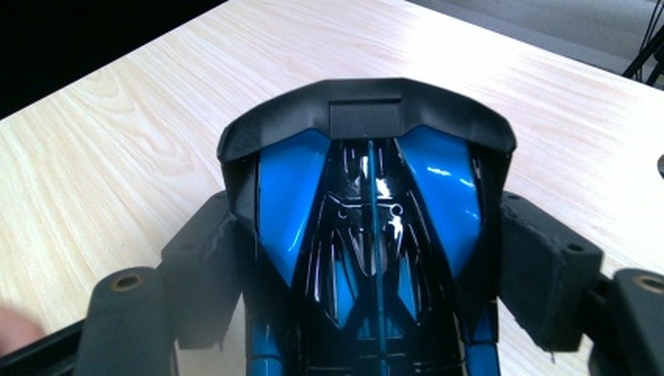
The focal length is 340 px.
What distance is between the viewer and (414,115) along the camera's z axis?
7.4 cm

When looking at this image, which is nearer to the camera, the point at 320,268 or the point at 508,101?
the point at 320,268

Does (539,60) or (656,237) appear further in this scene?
(539,60)

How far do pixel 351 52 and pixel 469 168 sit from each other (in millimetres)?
348

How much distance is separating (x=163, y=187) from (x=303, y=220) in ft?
0.879

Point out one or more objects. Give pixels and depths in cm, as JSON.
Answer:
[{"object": "toy car", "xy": [368, 212], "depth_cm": 7.6}]

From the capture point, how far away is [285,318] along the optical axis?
2.96 inches

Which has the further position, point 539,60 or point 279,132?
point 539,60

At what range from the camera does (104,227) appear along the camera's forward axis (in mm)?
283

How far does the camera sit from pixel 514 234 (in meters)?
0.074

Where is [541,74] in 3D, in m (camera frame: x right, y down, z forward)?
(0.208, -0.112, 0.335)

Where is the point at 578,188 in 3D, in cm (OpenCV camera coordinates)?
(18.9, 0.1, 25.8)

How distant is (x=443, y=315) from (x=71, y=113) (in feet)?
1.484

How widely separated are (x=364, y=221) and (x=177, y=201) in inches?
10.10

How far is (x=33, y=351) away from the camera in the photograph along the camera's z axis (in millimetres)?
56

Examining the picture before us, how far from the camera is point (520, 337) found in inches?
8.07

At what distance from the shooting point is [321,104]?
0.075m

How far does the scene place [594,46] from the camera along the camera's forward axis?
1.199m
